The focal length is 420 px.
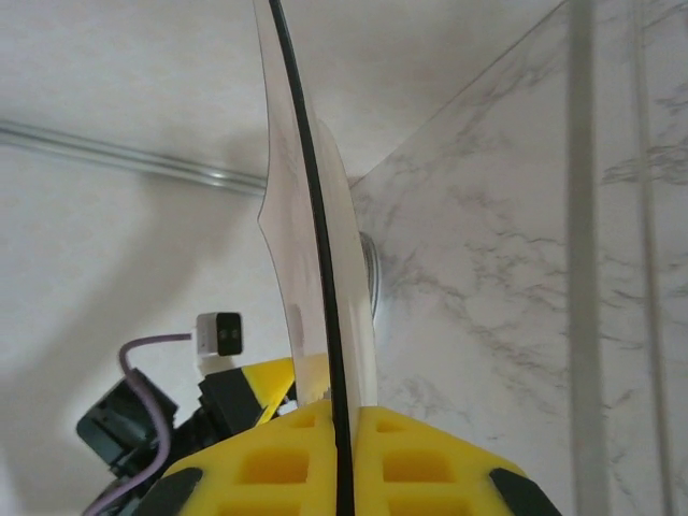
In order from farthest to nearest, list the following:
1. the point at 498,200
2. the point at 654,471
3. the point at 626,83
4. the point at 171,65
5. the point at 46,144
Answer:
the point at 46,144 > the point at 171,65 > the point at 498,200 > the point at 626,83 > the point at 654,471

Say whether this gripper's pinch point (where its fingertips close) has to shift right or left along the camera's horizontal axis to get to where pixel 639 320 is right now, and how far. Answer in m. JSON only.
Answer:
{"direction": "right", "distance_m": 0.172}

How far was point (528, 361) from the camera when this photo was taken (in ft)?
1.054

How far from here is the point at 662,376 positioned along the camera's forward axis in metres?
0.228

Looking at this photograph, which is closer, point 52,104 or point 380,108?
point 380,108

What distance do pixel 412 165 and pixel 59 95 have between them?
0.487 metres

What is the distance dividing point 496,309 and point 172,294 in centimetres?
59.0

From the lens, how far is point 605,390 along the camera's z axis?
0.258 meters

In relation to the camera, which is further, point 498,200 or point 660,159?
point 498,200

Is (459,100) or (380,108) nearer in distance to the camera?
(459,100)

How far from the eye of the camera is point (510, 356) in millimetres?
341

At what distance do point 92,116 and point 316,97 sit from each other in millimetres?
354

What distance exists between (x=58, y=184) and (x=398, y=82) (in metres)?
0.606

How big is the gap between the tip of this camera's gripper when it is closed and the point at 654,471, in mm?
225

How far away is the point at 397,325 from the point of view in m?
0.537

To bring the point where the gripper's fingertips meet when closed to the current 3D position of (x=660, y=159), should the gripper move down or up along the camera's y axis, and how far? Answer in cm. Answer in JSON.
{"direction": "up", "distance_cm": 9.6}

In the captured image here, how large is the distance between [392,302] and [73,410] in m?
0.550

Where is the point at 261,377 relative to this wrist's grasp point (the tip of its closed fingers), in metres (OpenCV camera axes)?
(-0.062, 0.051, 0.222)

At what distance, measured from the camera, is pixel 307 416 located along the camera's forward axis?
8.2cm

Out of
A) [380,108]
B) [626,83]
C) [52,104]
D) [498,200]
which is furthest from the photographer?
[52,104]

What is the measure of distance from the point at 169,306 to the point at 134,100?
0.354 m

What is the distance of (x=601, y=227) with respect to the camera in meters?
0.279

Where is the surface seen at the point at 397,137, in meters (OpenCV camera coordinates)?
(0.076, -0.176, 0.599)

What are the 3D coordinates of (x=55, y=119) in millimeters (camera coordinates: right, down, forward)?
(-443, -217, 643)

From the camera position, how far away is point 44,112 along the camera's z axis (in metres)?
0.622

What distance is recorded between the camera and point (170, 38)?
0.433 metres

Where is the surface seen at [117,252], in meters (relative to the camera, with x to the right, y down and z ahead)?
(-0.396, -0.016, 0.737)
